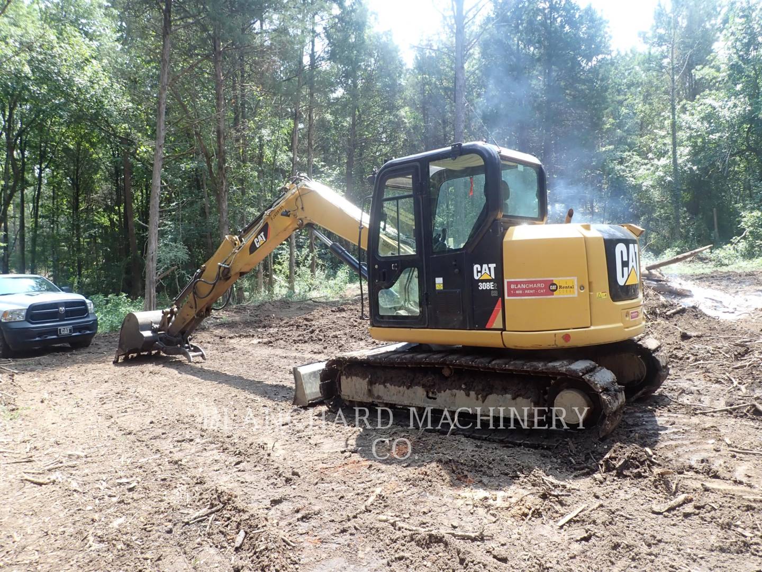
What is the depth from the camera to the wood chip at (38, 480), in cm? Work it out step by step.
Edge pixels: (21, 478), (56, 481)
Actual size parallel to the image plane ~ 28.3 cm
Size in the image = sqrt((56 - 21)**2 + (481 - 478)**2) = 35 px
Focal length ~ 520 px
Depth = focal length * actual size / size in the image = 520 * 28.3 / 35 = 420.5 cm
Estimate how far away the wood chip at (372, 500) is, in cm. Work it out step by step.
Edge pixels: (381, 488), (364, 509)
Actual size parallel to the image plane ~ 19.1 cm
Size in the image = sqrt((381 - 364)**2 + (509 - 488)**2) = 27 px
Depth = focal length * actual size / size in the image = 520 * 19.1 / 27 = 367.9 cm
